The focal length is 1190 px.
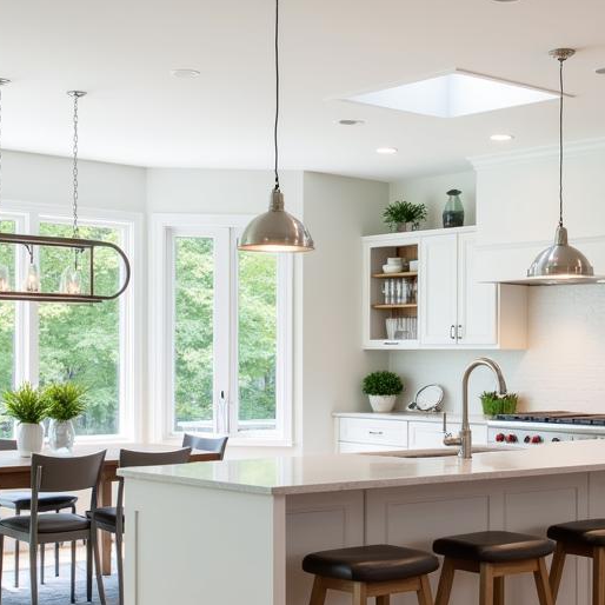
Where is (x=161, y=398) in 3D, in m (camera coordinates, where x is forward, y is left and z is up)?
(8.65, 1.01, -0.69)

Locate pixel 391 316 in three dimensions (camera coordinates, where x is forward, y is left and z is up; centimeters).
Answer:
(901, -68, -10)

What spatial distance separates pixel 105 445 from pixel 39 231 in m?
1.54

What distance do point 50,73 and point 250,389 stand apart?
3.56m

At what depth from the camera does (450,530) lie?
4.25 m

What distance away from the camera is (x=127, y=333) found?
28.4 ft

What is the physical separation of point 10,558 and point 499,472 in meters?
4.76

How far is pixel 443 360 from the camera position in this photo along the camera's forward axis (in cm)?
873

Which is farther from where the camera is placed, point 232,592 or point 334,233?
point 334,233

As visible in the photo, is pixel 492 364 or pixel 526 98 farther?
pixel 526 98

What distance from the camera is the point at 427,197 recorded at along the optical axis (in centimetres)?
887

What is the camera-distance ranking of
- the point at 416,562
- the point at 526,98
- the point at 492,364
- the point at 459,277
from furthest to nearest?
1. the point at 459,277
2. the point at 526,98
3. the point at 492,364
4. the point at 416,562

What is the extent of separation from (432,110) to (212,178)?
268 cm

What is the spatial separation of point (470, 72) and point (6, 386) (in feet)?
13.6

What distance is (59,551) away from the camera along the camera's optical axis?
7726 millimetres

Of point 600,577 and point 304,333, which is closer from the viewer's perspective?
point 600,577

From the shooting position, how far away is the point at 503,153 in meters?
7.60

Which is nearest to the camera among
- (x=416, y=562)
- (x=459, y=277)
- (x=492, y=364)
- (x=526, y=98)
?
(x=416, y=562)

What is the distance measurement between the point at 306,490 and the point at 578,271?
2035 mm

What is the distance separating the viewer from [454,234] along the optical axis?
8.22 metres

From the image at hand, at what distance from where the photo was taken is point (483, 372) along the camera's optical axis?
841cm

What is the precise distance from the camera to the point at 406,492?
13.4ft

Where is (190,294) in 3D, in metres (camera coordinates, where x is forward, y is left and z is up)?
(8.80, 0.82, 0.05)
